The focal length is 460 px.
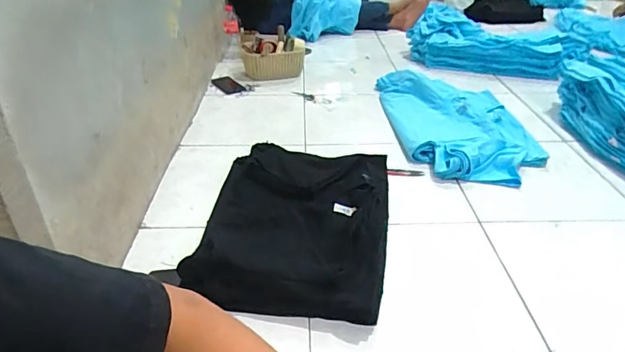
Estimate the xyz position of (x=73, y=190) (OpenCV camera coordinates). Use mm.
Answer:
(-388, 24, 743)

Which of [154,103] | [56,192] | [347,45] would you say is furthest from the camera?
[347,45]

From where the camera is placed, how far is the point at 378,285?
838 mm

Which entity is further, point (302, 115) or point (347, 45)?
point (347, 45)

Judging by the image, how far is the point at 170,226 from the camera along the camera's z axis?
104.2 centimetres

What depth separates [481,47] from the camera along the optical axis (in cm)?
188.3

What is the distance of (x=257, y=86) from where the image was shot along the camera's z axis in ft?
5.59

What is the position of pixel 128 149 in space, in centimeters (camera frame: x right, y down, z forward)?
(-39.6, -5.6, 98.7)

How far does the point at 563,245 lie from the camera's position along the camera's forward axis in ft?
3.25

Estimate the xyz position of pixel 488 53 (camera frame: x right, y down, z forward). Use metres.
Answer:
(0.700, -0.487, 1.820)

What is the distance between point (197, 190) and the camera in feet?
3.71

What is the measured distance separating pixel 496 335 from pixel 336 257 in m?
0.31

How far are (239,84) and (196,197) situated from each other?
70.0 cm

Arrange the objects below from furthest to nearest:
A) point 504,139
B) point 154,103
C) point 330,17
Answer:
1. point 330,17
2. point 504,139
3. point 154,103

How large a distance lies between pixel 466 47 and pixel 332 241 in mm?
1299

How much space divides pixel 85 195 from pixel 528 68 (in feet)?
5.41

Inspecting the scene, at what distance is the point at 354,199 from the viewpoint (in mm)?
1025

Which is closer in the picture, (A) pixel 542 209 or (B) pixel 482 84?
(A) pixel 542 209

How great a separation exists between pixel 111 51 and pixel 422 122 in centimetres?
90.9

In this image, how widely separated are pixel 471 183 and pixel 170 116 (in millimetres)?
828

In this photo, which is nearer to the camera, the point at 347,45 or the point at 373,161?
the point at 373,161

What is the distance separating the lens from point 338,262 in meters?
0.85

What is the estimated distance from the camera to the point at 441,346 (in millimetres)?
773
